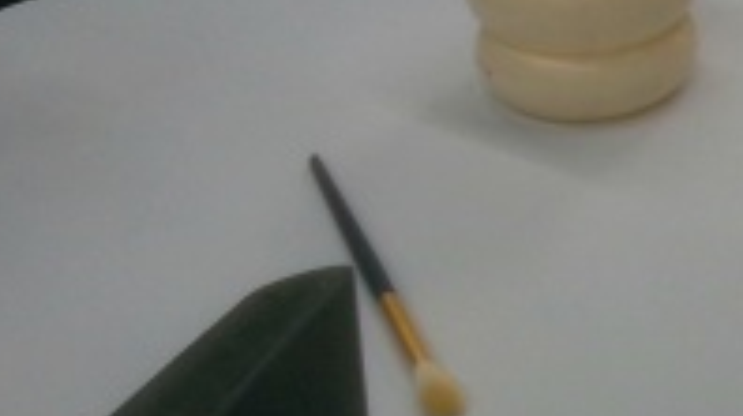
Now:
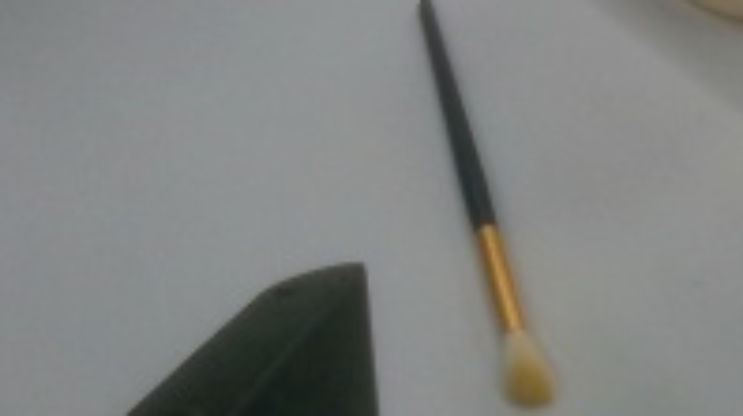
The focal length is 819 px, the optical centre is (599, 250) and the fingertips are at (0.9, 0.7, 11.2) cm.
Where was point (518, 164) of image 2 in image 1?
[408, 248]
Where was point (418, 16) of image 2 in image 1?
[310, 168]
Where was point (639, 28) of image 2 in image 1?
[496, 143]
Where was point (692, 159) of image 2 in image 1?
[558, 220]
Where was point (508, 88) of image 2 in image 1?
[391, 200]
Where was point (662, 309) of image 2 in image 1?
[553, 327]
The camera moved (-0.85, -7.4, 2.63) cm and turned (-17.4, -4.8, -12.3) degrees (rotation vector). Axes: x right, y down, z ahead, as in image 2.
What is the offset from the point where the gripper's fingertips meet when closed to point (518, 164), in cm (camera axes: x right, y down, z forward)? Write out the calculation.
Match in image 1: (408, 248)
Lens distortion: small
Without the rotation = (408, 248) rotated by (17.4, 4.8, 12.3) degrees = (503, -41)
Parallax in y = -41 − 164 = -205 px
Pixels from centre = -41 − 250 = -291 px
Depth = (focal length × move down − pixels from centre × move ahead) / parallax = (819 × (-7.4) − (-291) × 2.63) / (-205) = (-6060.6 − (-765.33)) / (-205) = -5295.27 / (-205) = 25.8 cm
Right of the camera = (x − centre x) × depth / focal length = (518 − 599) × 25.8 / 819 = -2.6 cm
Down from the camera = (y − centre y) × depth / focal length = (164 − 250) × 25.8 / 819 = -2.7 cm
From the fingertips = (right, down, depth) − fingertips = (-2.6, -2.7, 25.8) − (0.9, 0.7, 11.2) = (-3.5, -3.4, 14.6) cm
Is that point where the fingertips would close? no
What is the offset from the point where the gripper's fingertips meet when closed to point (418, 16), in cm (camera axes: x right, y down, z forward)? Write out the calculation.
Match in image 1: (310, 168)
Lens distortion: small
Without the rotation = (310, 168) rotated by (17.4, 4.8, 12.3) degrees = (416, -151)
Parallax in y = -151 − 16 = -167 px
Pixels from centre = -151 − 250 = -401 px
Depth = (focal length × move down − pixels from centre × move ahead) / parallax = (819 × (-7.4) − (-401) × 2.63) / (-167) = (-6060.6 − (-1054.63)) / (-167) = -5005.97 / (-167) = 30.0 cm
Right of the camera = (x − centre x) × depth / focal length = (418 − 599) × 30.0 / 819 = -6.6 cm
Down from the camera = (y − centre y) × depth / focal length = (16 − 250) × 30.0 / 819 = -8.6 cm
From the fingertips = (right, down, depth) − fingertips = (-6.6, -8.6, 30.0) − (0.9, 0.7, 11.2) = (-7.5, -9.3, 18.8) cm
Is that point where the fingertips would close? no
